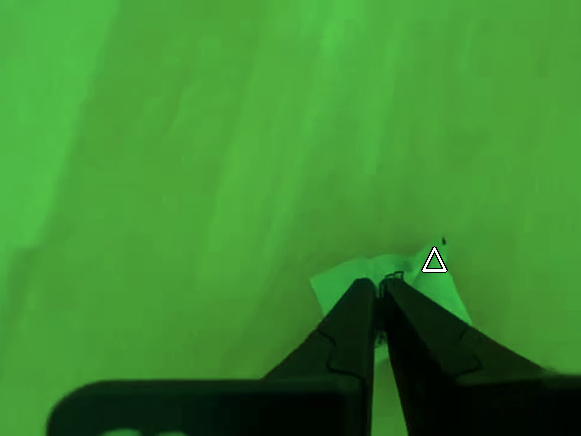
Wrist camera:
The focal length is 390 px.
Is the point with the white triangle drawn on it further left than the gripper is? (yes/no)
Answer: no
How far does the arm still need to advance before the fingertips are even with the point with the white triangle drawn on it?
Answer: About 0.012 meters, forward only.
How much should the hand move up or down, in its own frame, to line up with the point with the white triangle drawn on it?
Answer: Around 0.004 meters up, I think.
